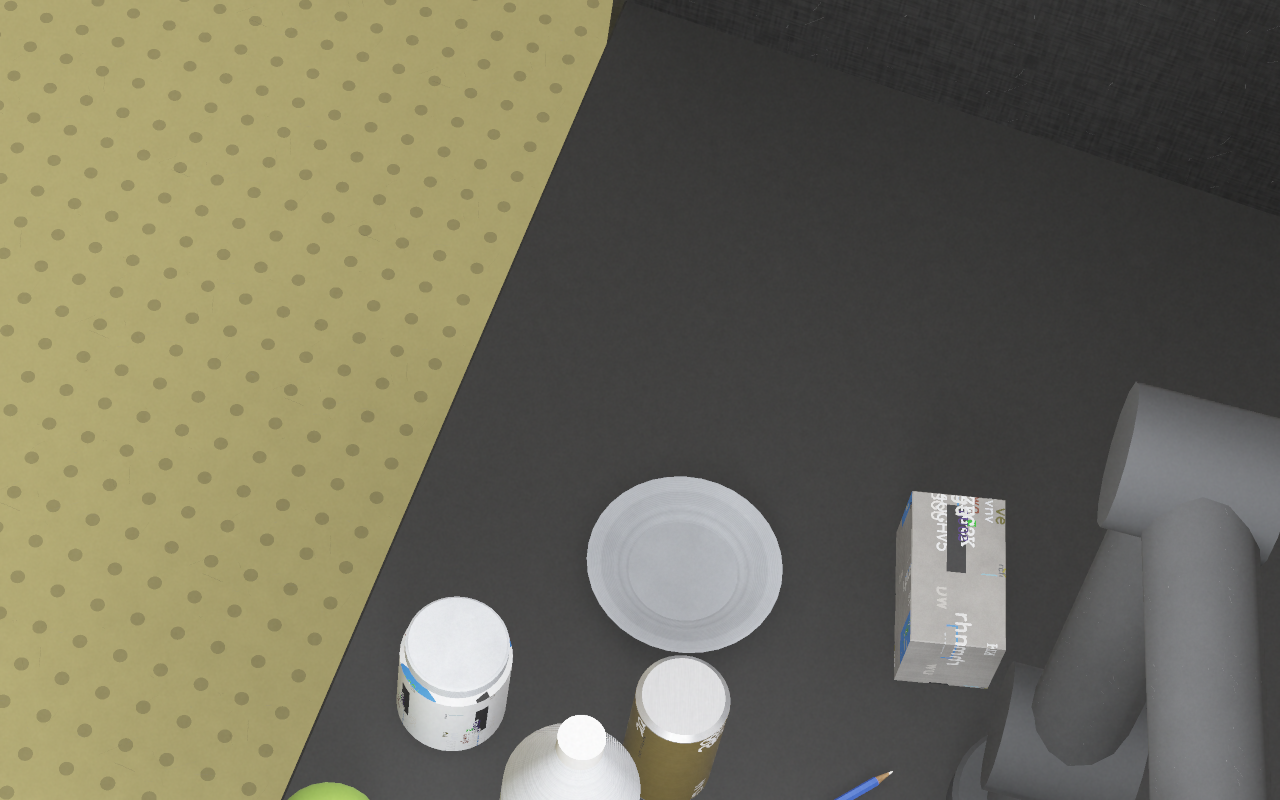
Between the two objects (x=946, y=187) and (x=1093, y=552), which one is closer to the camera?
(x=1093, y=552)

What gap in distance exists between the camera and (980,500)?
86.92 inches

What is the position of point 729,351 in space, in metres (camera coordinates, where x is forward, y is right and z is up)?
(2.332, 0.070, 0.038)

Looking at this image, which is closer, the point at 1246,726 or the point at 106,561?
the point at 1246,726

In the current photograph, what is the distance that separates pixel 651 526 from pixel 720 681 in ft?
0.71

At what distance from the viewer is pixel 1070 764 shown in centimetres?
199.7

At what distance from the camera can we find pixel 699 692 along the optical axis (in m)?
2.05

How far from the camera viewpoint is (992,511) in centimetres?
220.4

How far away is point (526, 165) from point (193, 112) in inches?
13.99

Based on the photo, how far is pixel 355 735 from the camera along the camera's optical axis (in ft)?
7.02

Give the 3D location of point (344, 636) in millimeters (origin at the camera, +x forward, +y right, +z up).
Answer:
(2852, -284, -227)

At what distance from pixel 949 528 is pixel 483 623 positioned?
0.36m

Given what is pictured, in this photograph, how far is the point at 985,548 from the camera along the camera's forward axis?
7.178 ft

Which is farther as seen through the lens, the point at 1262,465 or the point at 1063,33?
the point at 1063,33

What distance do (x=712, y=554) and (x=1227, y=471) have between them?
58.3cm

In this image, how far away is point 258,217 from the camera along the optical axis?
121.16 inches

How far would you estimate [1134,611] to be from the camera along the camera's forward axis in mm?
1846
